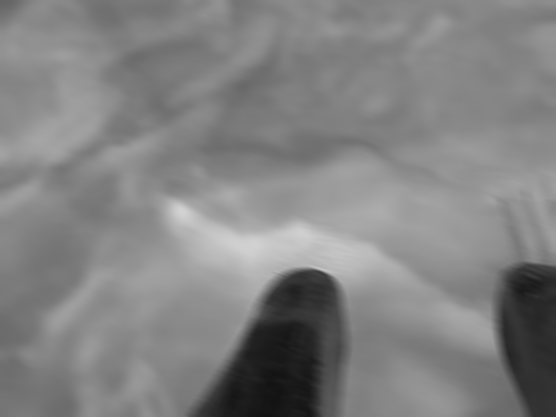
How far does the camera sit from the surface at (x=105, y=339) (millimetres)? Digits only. 213
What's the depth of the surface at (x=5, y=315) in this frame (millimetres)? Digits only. 243
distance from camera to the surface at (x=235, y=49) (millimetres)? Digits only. 306
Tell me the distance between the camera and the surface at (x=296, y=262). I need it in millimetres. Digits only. 200
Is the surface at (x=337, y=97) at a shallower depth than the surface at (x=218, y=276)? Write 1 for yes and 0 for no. 0
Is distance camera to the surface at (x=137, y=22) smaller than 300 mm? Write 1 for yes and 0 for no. 0
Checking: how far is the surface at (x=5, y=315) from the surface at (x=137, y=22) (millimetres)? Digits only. 193
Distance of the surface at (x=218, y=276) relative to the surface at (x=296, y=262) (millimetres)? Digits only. 28
